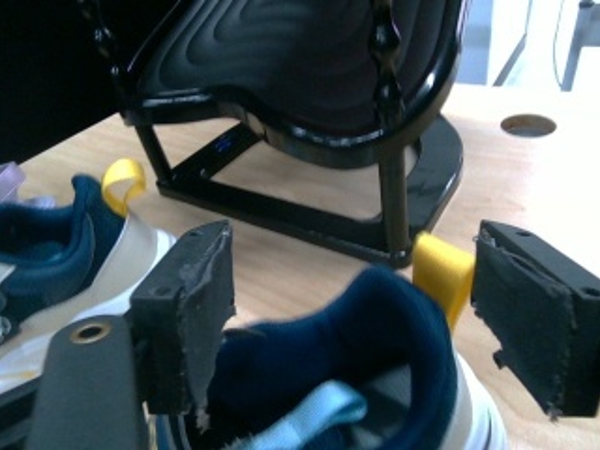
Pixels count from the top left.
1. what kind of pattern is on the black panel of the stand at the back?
It has wavy, curved ridges running across it.
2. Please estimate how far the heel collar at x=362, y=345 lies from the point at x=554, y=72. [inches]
81.8
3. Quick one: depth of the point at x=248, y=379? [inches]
6.2
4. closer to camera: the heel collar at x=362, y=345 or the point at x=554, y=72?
heel collar at x=362, y=345
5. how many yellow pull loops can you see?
There are two yellow loops.
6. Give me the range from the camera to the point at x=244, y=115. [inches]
10.9
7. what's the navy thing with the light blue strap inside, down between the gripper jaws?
a shoe
